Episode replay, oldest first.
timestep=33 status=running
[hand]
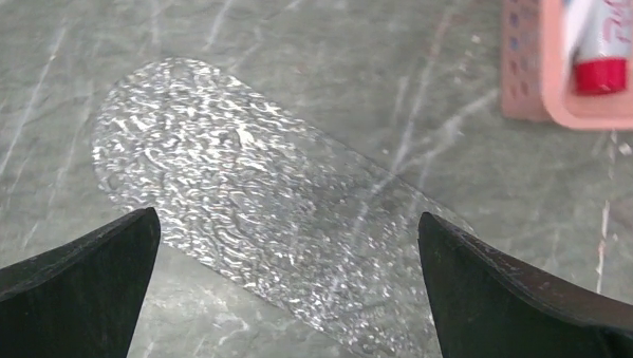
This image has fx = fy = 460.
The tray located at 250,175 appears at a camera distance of 305 millimetres.
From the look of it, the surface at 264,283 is 312 millimetres from the camera.
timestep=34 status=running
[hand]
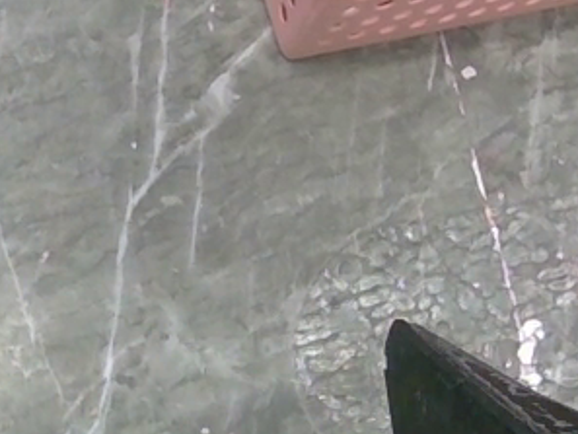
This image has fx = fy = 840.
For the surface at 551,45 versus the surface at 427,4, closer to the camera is the surface at 427,4.
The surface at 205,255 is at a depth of 362 millimetres.
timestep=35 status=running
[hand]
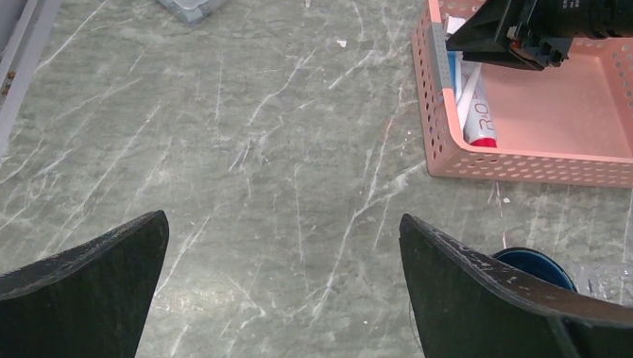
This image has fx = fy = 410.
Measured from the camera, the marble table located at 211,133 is 416 millimetres away.
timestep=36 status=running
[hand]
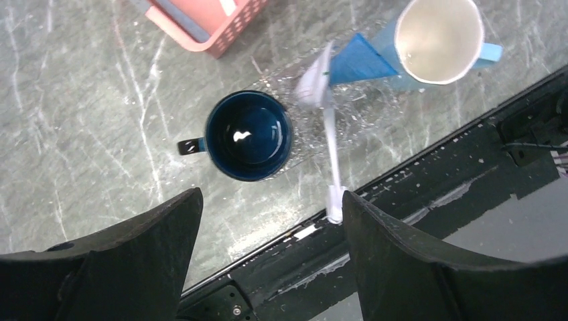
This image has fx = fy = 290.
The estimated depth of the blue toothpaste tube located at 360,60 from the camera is 240 millimetres.
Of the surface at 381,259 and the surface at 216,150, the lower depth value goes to the surface at 381,259.
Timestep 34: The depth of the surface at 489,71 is 420 millimetres.
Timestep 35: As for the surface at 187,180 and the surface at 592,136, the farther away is the surface at 592,136.
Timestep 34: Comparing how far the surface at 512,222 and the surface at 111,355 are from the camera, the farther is the surface at 512,222.
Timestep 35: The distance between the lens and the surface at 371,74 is 482 millimetres.
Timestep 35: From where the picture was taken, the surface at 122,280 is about 111 millimetres away.
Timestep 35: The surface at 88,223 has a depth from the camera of 361 millimetres.
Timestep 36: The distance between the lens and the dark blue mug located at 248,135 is 360 millimetres.
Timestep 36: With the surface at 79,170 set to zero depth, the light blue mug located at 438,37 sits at -57 millimetres.
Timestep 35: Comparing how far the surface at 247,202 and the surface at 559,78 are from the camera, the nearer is the surface at 247,202.
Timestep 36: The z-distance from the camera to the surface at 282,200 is 385 millimetres.
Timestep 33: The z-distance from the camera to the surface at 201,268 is 310 millimetres.
